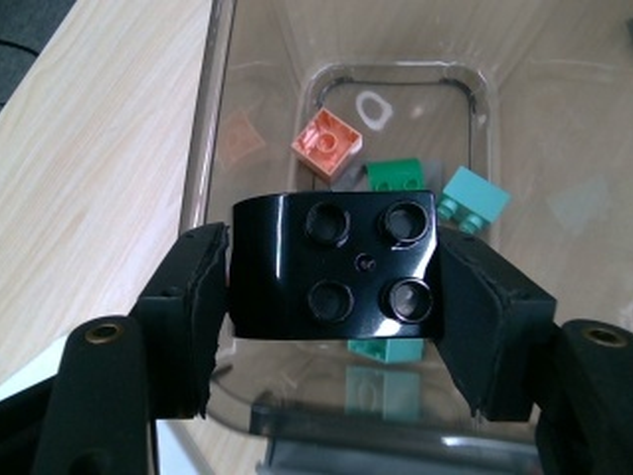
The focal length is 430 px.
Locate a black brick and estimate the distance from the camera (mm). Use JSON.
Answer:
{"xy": [333, 266], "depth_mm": 95}

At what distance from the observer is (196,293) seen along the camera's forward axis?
0.247 feet

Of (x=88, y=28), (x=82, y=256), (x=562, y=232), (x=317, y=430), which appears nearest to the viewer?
(x=317, y=430)

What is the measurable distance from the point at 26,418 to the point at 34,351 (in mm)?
277

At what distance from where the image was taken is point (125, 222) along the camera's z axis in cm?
29.7

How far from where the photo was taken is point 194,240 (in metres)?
0.09

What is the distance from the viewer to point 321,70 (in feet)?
0.99

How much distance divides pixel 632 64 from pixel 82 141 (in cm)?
32.8

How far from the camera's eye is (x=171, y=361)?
7.2 cm

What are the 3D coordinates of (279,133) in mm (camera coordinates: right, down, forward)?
(-24, -66, 271)

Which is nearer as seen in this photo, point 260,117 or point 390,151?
point 260,117

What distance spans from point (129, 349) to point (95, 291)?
0.26 meters

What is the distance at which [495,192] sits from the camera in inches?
9.50

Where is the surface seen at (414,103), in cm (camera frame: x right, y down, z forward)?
(6.5, -9.0, 29.2)

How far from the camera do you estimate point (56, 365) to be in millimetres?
273

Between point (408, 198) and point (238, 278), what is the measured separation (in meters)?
0.04

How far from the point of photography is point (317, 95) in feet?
0.98

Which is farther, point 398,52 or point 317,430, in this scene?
point 398,52
